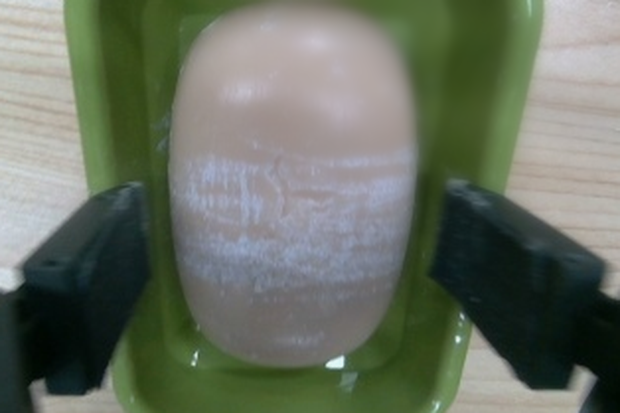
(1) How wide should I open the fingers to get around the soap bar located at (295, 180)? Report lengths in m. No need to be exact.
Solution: approximately 0.05 meters
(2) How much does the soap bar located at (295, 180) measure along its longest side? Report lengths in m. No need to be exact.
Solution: approximately 0.07 meters
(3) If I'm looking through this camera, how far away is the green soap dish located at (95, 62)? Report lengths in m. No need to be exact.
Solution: approximately 0.09 meters
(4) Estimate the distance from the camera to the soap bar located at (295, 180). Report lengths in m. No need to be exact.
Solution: approximately 0.08 meters
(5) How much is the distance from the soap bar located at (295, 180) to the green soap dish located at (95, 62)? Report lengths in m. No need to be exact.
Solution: approximately 0.05 meters
